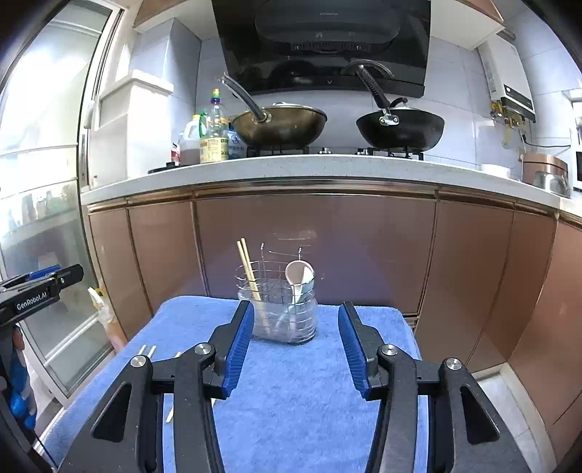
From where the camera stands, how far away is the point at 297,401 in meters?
0.272

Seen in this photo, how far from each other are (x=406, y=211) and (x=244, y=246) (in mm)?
344

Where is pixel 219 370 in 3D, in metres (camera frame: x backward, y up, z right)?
(-0.068, -0.044, -0.027)

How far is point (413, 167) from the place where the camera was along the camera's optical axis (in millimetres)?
395

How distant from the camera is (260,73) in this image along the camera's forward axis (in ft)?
2.469

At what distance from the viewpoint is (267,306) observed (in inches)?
14.77

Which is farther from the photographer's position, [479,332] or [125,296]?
[125,296]

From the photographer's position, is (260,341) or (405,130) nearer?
(260,341)

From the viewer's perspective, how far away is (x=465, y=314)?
497 mm

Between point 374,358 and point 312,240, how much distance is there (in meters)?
0.415

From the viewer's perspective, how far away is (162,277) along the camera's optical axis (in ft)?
1.874

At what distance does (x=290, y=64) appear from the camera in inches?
28.02

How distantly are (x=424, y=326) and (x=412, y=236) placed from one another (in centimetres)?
27.0

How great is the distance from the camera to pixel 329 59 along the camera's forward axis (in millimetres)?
679

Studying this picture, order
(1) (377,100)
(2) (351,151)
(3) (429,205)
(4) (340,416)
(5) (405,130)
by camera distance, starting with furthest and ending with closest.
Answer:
(2) (351,151) → (5) (405,130) → (1) (377,100) → (3) (429,205) → (4) (340,416)

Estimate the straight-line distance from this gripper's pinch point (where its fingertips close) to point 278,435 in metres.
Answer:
0.224

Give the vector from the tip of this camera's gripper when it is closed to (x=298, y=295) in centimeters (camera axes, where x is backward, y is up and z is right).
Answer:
(-22.9, -4.1, 0.3)

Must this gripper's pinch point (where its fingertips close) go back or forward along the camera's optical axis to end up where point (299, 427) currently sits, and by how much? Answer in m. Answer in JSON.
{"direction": "forward", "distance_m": 0.098}

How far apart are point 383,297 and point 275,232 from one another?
301mm

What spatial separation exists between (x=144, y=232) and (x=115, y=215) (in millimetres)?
146

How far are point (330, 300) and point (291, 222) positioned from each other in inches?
8.16

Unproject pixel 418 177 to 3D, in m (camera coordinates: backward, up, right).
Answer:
(-0.400, 0.147, 0.256)

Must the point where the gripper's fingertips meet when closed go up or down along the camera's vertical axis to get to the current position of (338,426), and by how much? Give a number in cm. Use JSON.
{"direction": "down", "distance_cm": 20.0}

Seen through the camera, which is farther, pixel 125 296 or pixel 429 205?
pixel 125 296

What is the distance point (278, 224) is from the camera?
18.87 inches

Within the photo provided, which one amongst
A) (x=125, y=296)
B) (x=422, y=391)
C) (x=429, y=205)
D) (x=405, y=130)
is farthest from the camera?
(x=125, y=296)

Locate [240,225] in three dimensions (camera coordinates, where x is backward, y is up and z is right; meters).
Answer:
(-0.490, 0.050, -0.124)
